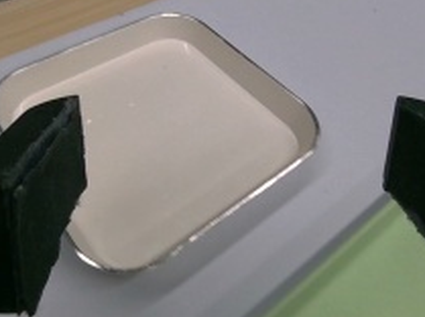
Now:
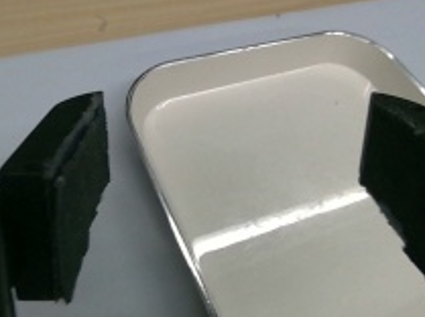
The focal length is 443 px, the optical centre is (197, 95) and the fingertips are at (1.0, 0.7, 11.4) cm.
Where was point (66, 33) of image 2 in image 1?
out of view
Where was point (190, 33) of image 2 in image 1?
[47, 44]
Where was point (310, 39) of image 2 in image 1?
[135, 25]
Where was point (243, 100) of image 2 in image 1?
[90, 83]
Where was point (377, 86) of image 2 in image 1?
[198, 47]
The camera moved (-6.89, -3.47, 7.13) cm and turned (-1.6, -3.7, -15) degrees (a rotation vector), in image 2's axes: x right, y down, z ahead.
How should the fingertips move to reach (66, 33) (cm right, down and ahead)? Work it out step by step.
In image 1: out of view, so can't triangulate
Estimated depth ~ 26.4 cm
Right of the camera = (x - centre x) * depth / focal length = (66 - 197) * 26.4 / 443 = -7.8 cm
Down from the camera = (y - centre y) * depth / focal length = (33 - 95) * 26.4 / 443 = -3.7 cm
From the fingertips = (right, down, depth) - fingertips = (-7.8, -3.7, 26.4) - (1.0, 0.7, 11.4) = (-8.8, -4.4, 15.0) cm
Between the fingers? no
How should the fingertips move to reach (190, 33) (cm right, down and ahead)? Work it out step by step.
In image 1: (47, 44)
Lens distortion: small
Corrected for the turn = (47, 44) rotated by (1.6, 3.7, 15) degrees = (97, 0)
Shift in x = 97 - 190 = -93 px
Pixels from centre = 97 - 197 = -100 px
Depth = (focal length * move right - pixels from centre * move ahead) / shift = (443 * (-6.89) - (-100) * 7.13) / (-93) = (-3052.27 - (-713)) / (-93) = -2339.27 / (-93) = 25.2 cm
Right of the camera = (x - centre x) * depth / focal length = (190 - 197) * 25.2 / 443 = -0.4 cm
Down from the camera = (y - centre y) * depth / focal length = (33 - 95) * 25.2 / 443 = -3.5 cm
From the fingertips = (right, down, depth) - fingertips = (-0.4, -3.5, 25.2) - (1.0, 0.7, 11.4) = (-1.4, -4.2, 13.8) cm
Between the fingers? no
